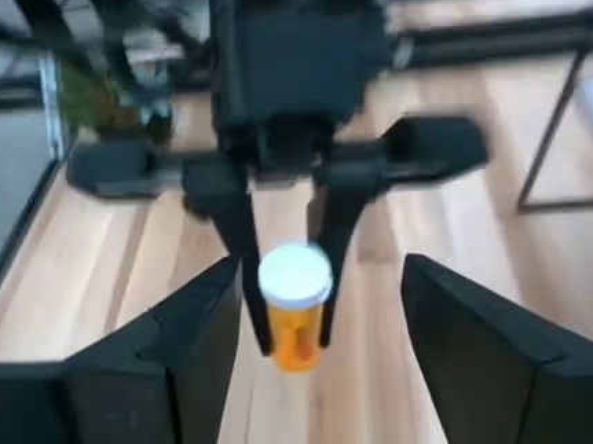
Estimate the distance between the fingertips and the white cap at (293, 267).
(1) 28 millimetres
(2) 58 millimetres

2

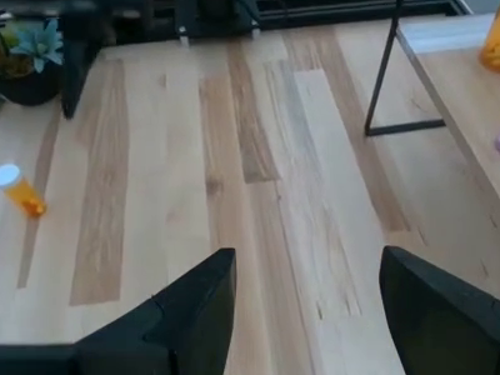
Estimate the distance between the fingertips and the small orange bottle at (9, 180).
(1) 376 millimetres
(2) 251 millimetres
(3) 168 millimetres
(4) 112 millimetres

1

